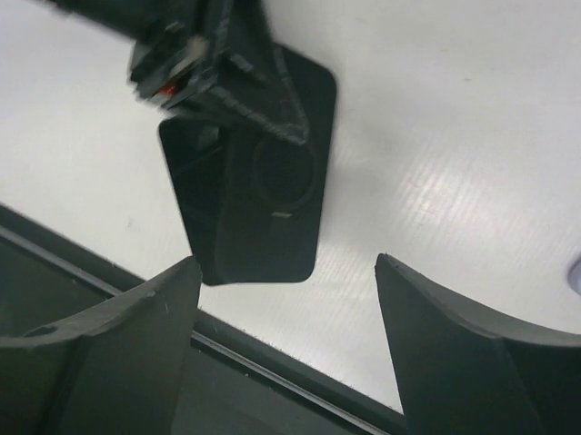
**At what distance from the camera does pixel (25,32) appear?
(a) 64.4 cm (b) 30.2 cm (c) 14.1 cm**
b

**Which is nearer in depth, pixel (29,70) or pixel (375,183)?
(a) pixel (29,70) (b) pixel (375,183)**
b

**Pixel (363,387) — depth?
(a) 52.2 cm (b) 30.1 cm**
b

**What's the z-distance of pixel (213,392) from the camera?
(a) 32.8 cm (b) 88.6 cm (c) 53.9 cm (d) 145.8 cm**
a

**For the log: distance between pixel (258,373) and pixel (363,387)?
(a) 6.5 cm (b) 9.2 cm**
b

